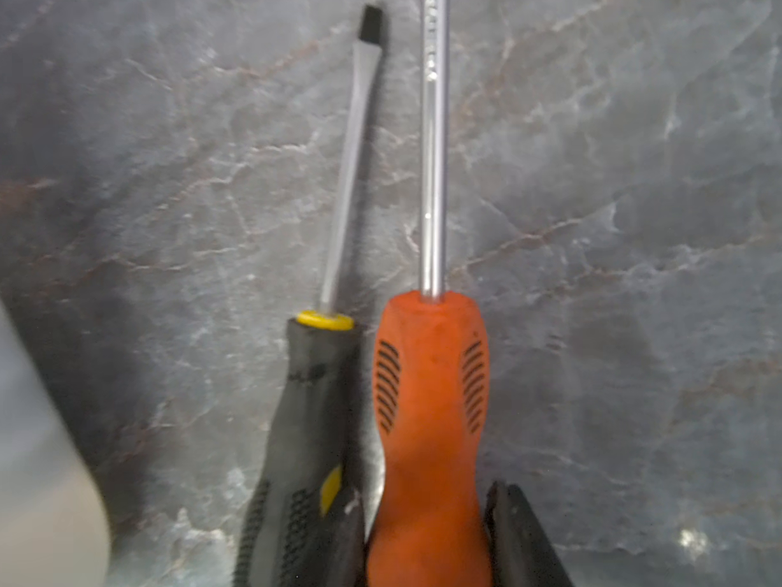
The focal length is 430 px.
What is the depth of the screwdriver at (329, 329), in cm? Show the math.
Actual size ≈ 1.8 cm
Edge pixels: (288, 321), (359, 336)
Size in the image = √((359 - 288)² + (336 - 321)²) = 73 px
Depth = focal length × actual size / size in the image = 430 × 1.8 / 73 = 10.6 cm
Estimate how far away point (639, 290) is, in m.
0.10
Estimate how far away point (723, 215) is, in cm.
9.2
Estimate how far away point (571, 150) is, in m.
0.10
